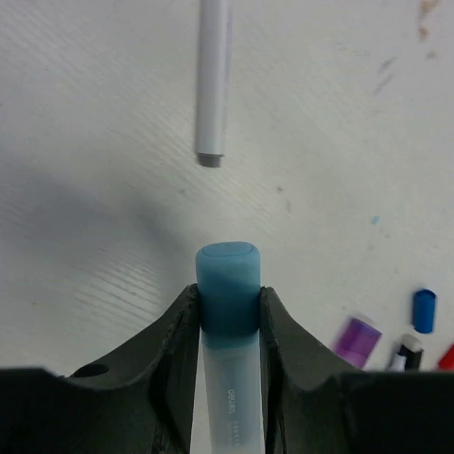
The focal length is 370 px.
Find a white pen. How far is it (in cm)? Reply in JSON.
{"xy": [209, 66], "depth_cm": 17.0}
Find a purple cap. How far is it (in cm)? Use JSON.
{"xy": [358, 340], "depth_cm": 25.2}
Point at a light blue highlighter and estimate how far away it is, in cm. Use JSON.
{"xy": [228, 267], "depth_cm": 12.8}
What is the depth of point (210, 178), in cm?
18.9
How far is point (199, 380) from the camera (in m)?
0.22
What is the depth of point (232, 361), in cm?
14.8
